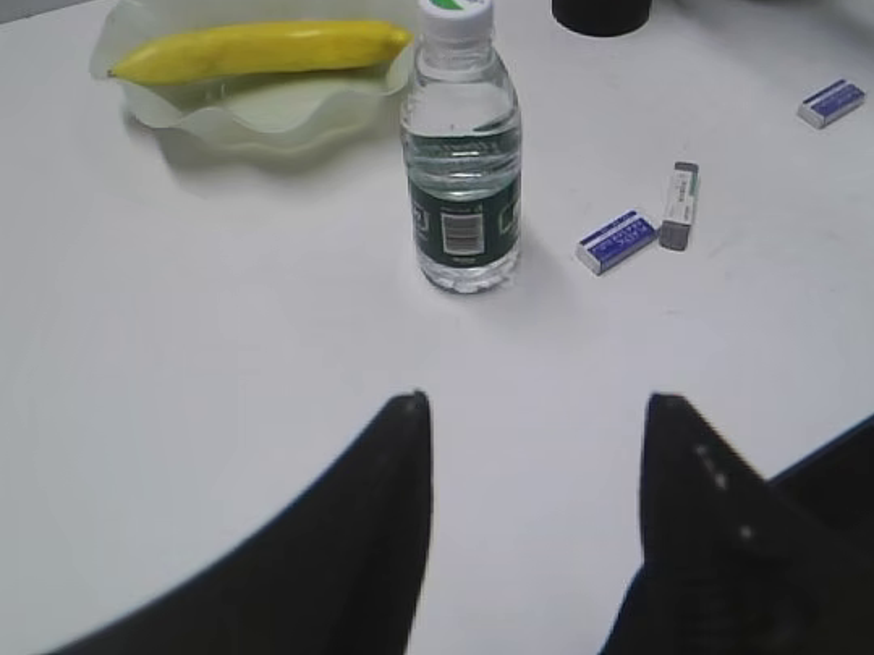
Prompt: If the hand keeps moving straight where it points, how far until the fingertips are level with the bottle? Give it in meters. Don't guess: give n/a if it isn't shown.
Response: approx. 0.254 metres

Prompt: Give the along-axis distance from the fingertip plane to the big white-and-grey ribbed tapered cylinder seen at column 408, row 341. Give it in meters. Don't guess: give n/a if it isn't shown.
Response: n/a

Prompt: Along the approach direction, how far is the erasers seen at column 619, row 241 past the fingertips? Give it in meters. Don't guess: give n/a if it isn't shown.
Response: approx. 0.324 metres

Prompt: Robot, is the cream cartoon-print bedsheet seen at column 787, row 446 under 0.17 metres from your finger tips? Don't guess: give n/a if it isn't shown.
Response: n/a

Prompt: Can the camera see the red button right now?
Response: no

